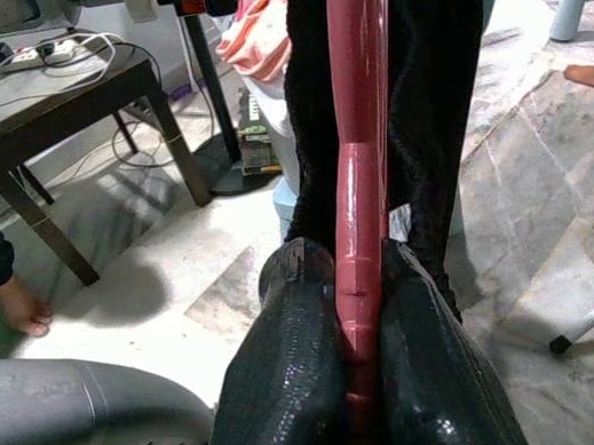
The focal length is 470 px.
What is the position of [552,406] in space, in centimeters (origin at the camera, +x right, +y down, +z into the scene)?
(43.7, 31.6, 77.6)

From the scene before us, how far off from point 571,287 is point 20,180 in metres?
1.138

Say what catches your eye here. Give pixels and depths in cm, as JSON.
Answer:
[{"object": "dark side table", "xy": [45, 105], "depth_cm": 89.3}]

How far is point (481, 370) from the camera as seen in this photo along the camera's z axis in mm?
62

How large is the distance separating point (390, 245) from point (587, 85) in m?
1.488

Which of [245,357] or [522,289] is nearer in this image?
[245,357]

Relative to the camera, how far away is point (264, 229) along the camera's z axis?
3.805 ft

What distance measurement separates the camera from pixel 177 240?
1.195 m

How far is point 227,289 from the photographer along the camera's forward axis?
3.469 feet

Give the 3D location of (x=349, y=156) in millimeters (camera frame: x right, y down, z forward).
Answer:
(9, -11, 79)

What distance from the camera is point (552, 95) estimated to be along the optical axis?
1280mm

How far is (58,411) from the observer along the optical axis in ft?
1.002

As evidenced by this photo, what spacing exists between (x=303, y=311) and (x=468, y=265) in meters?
0.974

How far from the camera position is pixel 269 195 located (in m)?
1.236

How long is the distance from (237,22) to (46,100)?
1.705 ft

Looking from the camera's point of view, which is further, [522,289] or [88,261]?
[88,261]

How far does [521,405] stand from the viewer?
0.783m

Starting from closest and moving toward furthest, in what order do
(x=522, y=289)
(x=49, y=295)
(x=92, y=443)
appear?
(x=92, y=443) → (x=522, y=289) → (x=49, y=295)
